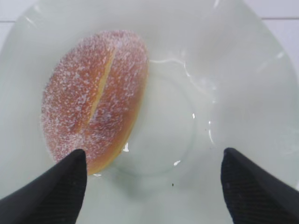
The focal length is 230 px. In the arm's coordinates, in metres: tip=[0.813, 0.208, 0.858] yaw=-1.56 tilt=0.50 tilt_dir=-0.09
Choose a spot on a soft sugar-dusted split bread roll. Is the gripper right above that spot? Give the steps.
Soft sugar-dusted split bread roll: pixel (96, 100)
Where the gripper would land: (146, 152)
Gap right in the image ≈ -0.037 m
Gap up in the image ≈ 0.037 m
Image right, in the arm's axes = (cos(yaw), sin(yaw)) = (cos(-1.56), sin(-1.56)) = (0.011, -1.000)
Image up, in the arm's axes = (-sin(yaw), cos(yaw)) = (1.000, 0.011)
Move = gap right × image right + gap up × image up = -0.037 × (0.011, -1.000) + 0.037 × (1.000, 0.011) = (0.037, 0.037) m
New position = tip + move = (0.813, 0.208) + (0.037, 0.037) = (0.850, 0.245) m
Distance to move = √(0.037² + 0.037²) = 0.052 m
Lined up (within 0.02 m)? 0.052 ≥ 0.02, so no
